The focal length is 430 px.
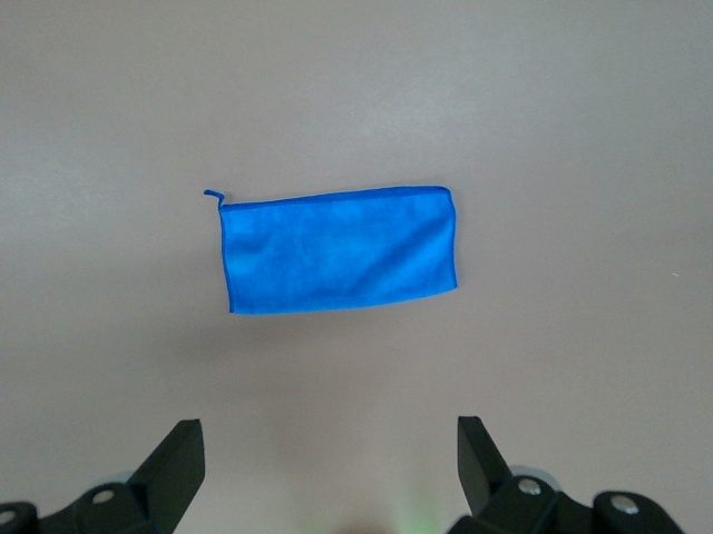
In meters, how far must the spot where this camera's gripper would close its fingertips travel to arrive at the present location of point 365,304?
0.40

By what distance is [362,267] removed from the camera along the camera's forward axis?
55.8cm

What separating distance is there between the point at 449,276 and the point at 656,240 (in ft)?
0.88

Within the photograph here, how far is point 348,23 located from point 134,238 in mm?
374

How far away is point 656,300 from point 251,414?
0.57 m

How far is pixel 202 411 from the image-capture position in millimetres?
610

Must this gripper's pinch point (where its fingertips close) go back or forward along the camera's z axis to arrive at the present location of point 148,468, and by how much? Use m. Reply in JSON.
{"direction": "back", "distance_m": 0.047}

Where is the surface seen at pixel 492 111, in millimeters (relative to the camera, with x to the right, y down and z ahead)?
(159, -187, 511)

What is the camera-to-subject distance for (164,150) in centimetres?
52.7

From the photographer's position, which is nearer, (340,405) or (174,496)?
(174,496)

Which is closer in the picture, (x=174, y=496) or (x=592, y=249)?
(x=174, y=496)

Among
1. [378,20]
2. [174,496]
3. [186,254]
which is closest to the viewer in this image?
[174,496]

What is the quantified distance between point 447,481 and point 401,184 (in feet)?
1.43

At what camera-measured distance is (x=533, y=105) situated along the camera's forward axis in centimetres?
50.8

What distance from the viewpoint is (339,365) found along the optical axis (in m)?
0.59

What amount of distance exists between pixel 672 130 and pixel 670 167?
43mm

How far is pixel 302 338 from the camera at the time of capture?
23.06 inches

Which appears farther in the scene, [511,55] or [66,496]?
[66,496]

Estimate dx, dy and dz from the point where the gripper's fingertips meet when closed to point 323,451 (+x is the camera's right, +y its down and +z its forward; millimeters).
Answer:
(-41, 205, 458)

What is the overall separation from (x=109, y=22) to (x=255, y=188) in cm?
24.8

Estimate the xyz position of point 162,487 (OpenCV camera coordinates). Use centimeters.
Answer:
(-5.5, 6.1, 12.0)

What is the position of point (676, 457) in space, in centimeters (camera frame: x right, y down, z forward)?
(45.8, 27.3, 61.6)

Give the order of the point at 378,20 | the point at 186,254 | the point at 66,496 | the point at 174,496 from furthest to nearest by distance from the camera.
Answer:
1. the point at 66,496
2. the point at 186,254
3. the point at 378,20
4. the point at 174,496

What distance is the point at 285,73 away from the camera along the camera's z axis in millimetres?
505

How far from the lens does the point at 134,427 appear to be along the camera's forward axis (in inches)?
24.19

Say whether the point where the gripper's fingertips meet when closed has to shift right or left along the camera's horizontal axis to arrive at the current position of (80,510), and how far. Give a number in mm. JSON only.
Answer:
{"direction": "left", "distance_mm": 54}

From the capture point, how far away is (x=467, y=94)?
0.51m
